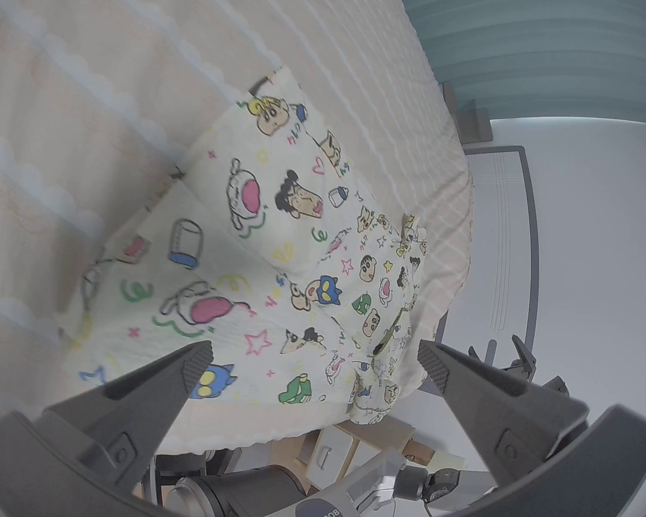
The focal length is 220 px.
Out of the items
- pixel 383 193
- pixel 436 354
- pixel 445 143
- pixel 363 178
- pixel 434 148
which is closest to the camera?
pixel 436 354

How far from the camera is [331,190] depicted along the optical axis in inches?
10.32

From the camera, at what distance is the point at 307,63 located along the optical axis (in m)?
0.213

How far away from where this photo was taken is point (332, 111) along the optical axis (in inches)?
10.15

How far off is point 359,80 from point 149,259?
40.4cm

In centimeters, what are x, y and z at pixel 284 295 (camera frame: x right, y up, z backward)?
(-3.4, -3.3, -18.8)

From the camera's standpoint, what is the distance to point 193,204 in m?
0.133

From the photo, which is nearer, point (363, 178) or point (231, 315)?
point (231, 315)

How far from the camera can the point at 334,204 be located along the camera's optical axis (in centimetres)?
26.9

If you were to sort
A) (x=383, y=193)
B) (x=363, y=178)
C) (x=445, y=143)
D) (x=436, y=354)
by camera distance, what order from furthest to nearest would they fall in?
(x=445, y=143) → (x=383, y=193) → (x=363, y=178) → (x=436, y=354)

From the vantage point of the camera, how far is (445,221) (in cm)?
72.3

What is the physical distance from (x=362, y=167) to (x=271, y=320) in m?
0.267

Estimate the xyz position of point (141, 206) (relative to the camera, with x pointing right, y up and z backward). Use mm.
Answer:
(-125, 34, -120)

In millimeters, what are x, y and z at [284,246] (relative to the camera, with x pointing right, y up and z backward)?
(-38, 12, -213)

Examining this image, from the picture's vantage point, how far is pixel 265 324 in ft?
0.565

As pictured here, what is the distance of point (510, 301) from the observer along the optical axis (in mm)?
828

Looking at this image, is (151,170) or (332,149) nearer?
(151,170)

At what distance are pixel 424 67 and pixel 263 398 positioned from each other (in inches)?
45.82

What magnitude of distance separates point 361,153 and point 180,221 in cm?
28.6

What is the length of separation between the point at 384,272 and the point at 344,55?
37.7 cm

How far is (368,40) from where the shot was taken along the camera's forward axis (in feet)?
1.065

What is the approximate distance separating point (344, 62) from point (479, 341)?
1.132 meters

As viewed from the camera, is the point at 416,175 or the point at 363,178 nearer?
the point at 363,178
